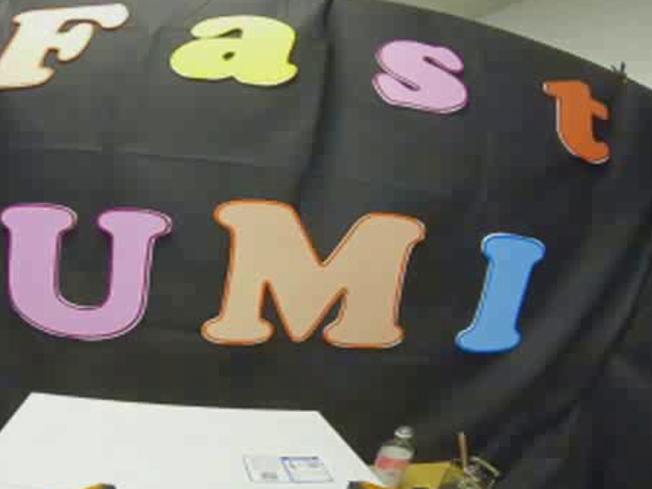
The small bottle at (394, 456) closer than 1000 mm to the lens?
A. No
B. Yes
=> B
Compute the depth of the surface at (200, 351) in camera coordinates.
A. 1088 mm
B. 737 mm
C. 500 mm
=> B
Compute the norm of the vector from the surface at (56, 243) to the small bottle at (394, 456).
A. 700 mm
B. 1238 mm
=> A
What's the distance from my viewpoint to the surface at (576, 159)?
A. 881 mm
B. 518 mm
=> A
